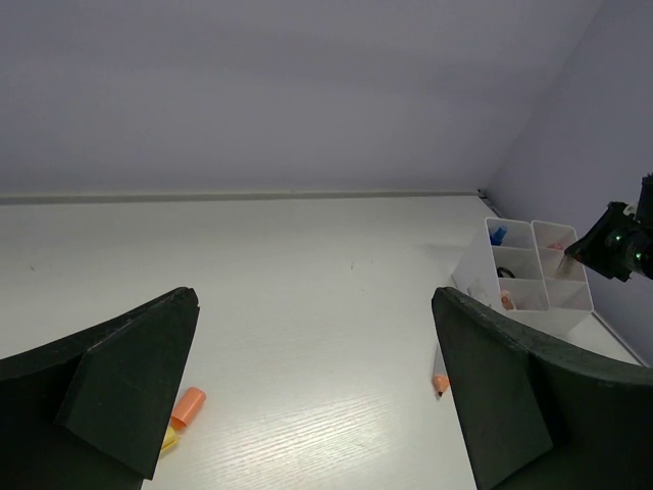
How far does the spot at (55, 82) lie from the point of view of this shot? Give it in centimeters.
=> 53.8 cm
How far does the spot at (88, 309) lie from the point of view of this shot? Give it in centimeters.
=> 50.2 cm
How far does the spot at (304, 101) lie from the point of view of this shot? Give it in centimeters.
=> 69.5 cm
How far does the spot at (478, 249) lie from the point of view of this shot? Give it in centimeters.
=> 67.6 cm
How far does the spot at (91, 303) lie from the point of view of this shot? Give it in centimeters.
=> 50.8 cm
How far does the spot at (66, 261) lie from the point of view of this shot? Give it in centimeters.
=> 54.3 cm
